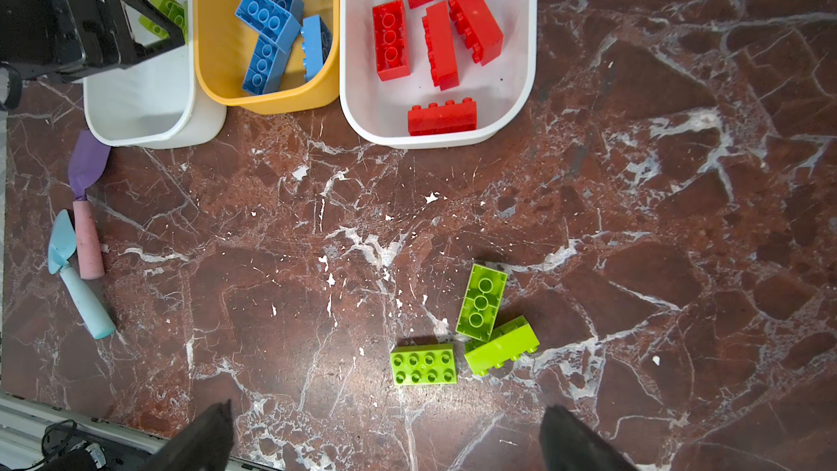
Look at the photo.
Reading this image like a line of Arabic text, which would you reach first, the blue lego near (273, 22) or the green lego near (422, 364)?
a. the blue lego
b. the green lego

b

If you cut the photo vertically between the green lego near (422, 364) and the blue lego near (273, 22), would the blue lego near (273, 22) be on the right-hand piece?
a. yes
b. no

b

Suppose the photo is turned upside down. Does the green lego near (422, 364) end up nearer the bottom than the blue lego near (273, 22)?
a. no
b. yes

a

